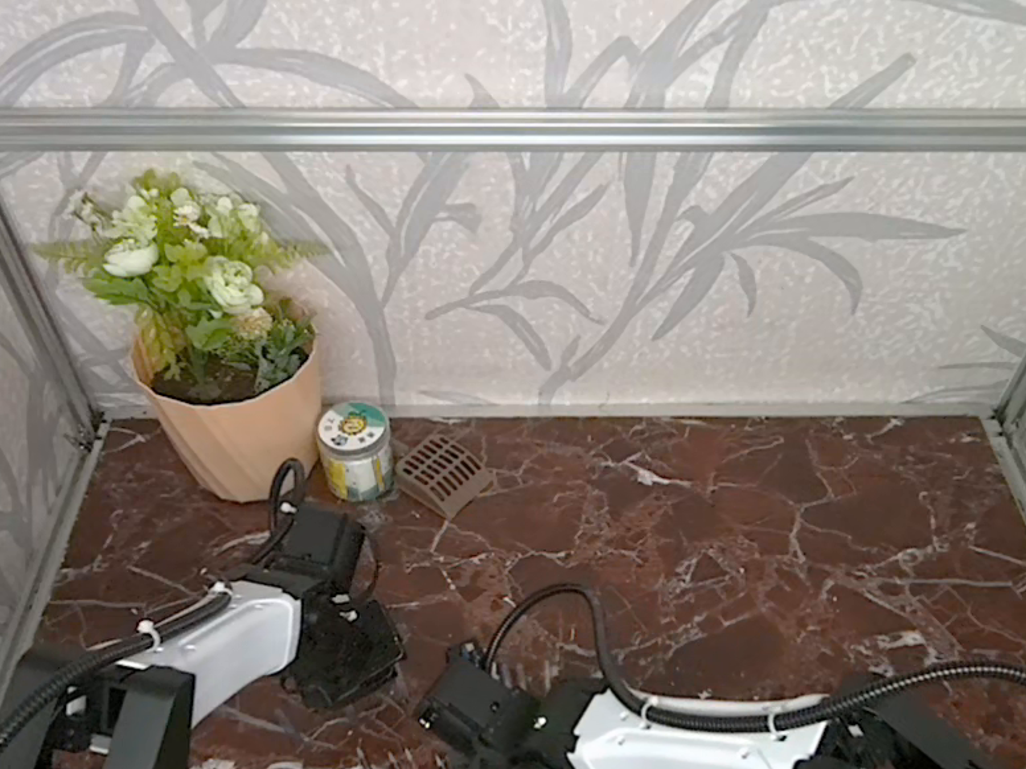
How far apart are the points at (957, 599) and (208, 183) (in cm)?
92.2
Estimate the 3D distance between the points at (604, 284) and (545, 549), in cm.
31.7
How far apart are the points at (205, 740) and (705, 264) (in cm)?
74.4
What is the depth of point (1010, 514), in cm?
114.1
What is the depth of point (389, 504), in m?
1.14
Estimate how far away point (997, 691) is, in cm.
98.7
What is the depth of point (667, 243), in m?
1.09
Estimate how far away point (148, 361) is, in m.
1.08
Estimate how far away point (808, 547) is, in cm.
110.1
